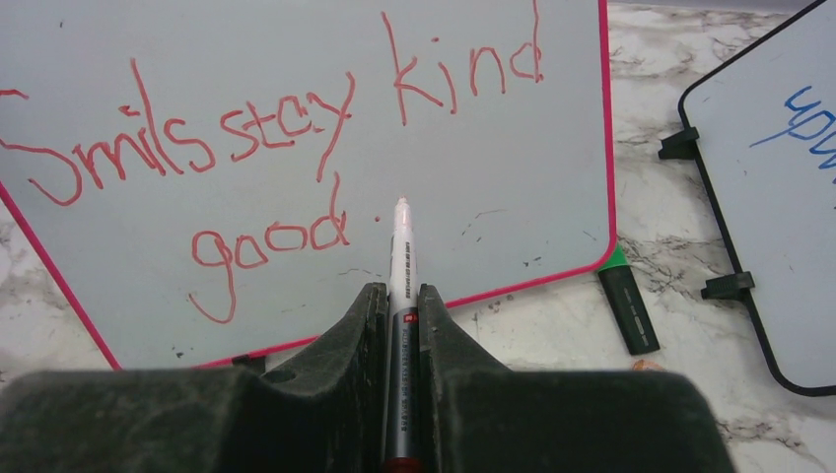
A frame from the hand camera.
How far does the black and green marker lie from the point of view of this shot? 35.2 cm
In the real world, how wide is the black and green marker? 2.6 cm
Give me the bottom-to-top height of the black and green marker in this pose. 1.8 cm
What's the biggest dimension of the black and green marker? 7.9 cm
